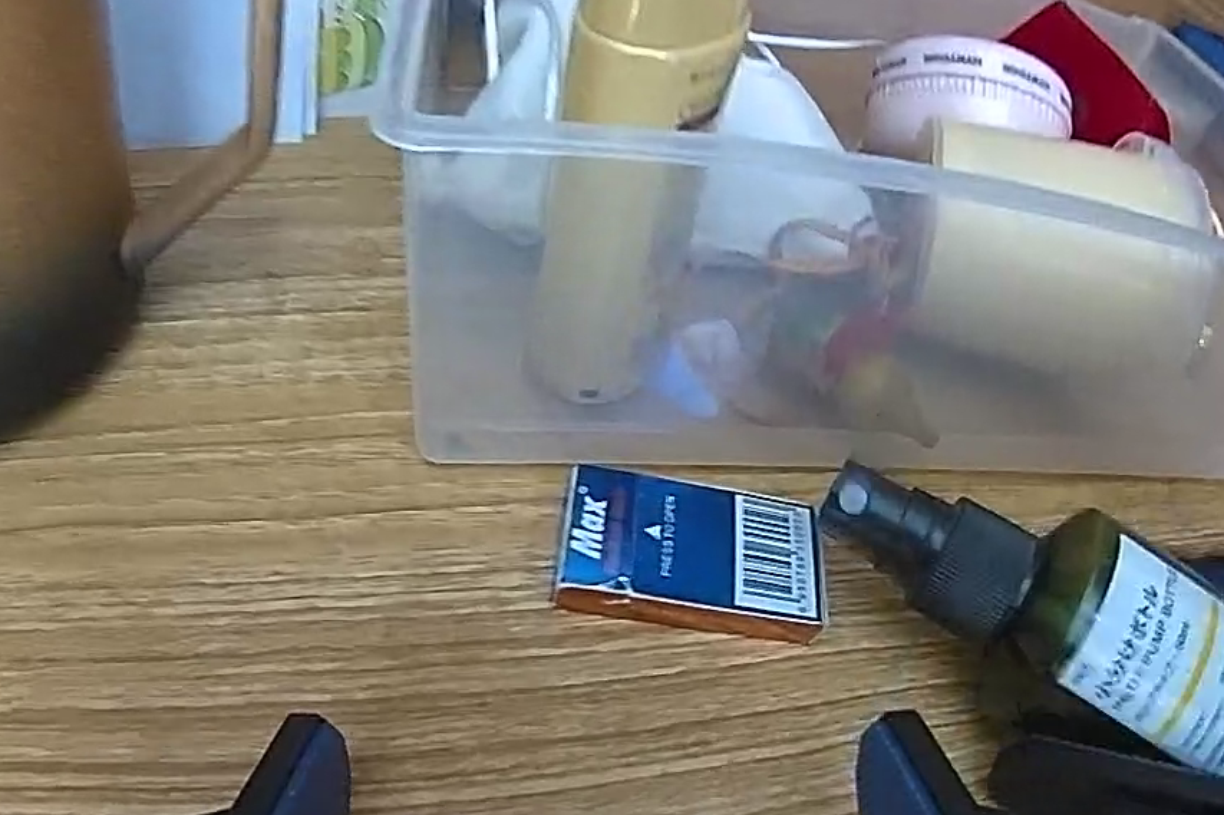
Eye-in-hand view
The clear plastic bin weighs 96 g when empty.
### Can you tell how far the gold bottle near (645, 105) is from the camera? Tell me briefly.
From where the picture was taken, the gold bottle near (645, 105) is about 12.0 centimeters away.

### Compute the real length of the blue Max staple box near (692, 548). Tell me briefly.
The estimated length of the blue Max staple box near (692, 548) is 4.8 centimeters.

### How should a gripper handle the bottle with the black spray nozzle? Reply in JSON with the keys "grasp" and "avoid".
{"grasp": "hold it gently around the body", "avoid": "pressing the spray nozzle"}

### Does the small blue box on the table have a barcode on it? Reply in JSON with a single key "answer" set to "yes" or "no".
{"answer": "yes"}

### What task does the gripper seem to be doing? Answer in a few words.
Reaching for a small box

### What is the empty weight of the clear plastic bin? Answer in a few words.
96 g

